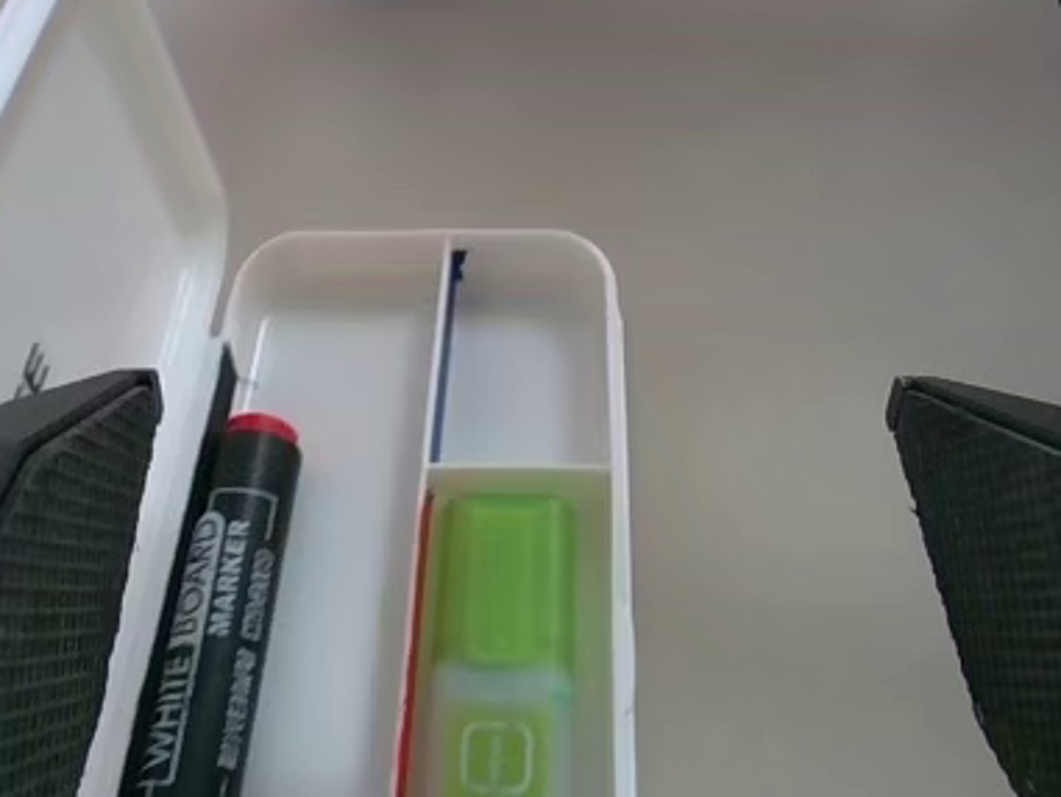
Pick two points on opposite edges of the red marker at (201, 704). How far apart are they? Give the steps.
Real size ~ 1.7 cm
Edges: (148, 695), (252, 714)
Apparent size = sqrt((252 - 148)**2 + (714 - 695)**2) = 106 px
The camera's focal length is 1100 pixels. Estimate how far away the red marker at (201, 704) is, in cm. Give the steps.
Depth = focal length * real size / apparent size = 1100 * 1.7 / 106 = 17.6 cm
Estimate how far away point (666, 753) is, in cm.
18.5
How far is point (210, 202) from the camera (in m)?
0.24
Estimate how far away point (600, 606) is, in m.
0.20
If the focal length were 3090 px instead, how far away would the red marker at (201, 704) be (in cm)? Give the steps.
Depth = focal length * real size / apparent size = 3090 * 1.7 / 106 = 49.6 cm
